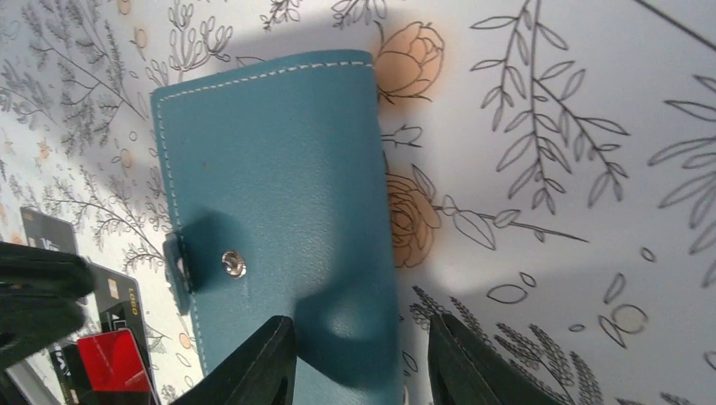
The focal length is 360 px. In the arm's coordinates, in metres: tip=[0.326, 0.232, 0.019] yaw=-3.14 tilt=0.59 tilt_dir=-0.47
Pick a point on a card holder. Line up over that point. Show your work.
Card holder: at (269, 148)
Going straight down, the gripper lands at: (366, 334)
Error right in the image ~ -0.020 m
Error up in the image ~ 0.049 m
Image right, in the arm's axes = (cos(yaw), sin(yaw)) = (cos(-3.14), sin(-3.14)) = (-1.000, -0.002)
Image up, in the arm's axes = (-sin(yaw), cos(yaw)) = (0.002, -1.000)
Move = error right * image right + error up * image up = -0.020 * (-1.000, -0.002) + 0.049 * (0.002, -1.000) = (0.020, -0.049) m
Goal = tip + move = (0.326, 0.232) + (0.020, -0.049) = (0.346, 0.183) m
Length of the move = sqrt(0.020**2 + (-0.049)**2) = 0.053 m
Lined up to begin with (within 0.02 m)? 0.053 >= 0.02, so no
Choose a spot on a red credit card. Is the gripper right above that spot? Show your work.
Red credit card: at (117, 375)
Going straight down, the gripper lands at: (366, 334)
Error right in the image ~ -0.184 m
Error up in the image ~ -0.089 m
Image right, in the arm's axes = (cos(yaw), sin(yaw)) = (cos(-3.14), sin(-3.14)) = (-1.000, -0.002)
Image up, in the arm's axes = (-sin(yaw), cos(yaw)) = (0.002, -1.000)
Move = error right * image right + error up * image up = -0.184 * (-1.000, -0.002) + (-0.089) * (0.002, -1.000) = (0.184, 0.089) m
Goal = tip + move = (0.326, 0.232) + (0.184, 0.089) = (0.510, 0.321) m
Length of the move = sqrt(0.184**2 + 0.089**2) = 0.204 m
Lined up (within 0.02 m)? 0.204 >= 0.02, so no
